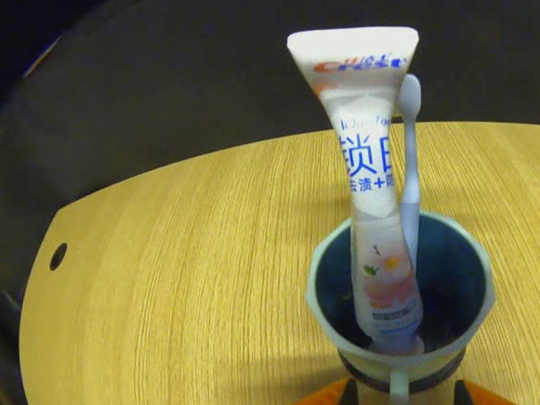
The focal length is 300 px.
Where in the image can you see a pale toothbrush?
[410,143]

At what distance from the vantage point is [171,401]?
0.700ft

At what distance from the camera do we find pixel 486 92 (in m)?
0.29

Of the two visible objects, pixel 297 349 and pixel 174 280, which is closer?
pixel 297 349

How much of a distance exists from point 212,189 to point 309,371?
0.930 ft

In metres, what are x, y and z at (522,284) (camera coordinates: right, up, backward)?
(0.196, -0.069, -0.163)

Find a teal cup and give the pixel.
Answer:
[467, 266]

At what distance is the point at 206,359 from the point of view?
23.2 cm

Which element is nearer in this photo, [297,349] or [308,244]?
[297,349]

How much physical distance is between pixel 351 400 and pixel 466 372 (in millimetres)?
104

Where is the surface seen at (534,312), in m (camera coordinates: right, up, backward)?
(0.195, -0.090, -0.142)

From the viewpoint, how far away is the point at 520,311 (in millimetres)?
149

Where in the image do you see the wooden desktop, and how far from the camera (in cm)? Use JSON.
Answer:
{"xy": [177, 273], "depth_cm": 32.4}

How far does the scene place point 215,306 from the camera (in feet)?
0.89

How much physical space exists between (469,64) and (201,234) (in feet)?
1.29

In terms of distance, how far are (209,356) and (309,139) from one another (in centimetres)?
31.5

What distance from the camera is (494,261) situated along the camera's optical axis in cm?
18.9

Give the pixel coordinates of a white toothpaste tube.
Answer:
[367,162]

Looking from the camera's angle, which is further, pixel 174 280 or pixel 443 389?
pixel 174 280

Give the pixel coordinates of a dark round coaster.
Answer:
[444,375]

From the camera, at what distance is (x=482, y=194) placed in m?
0.24

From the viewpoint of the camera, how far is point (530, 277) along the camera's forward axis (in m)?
0.16
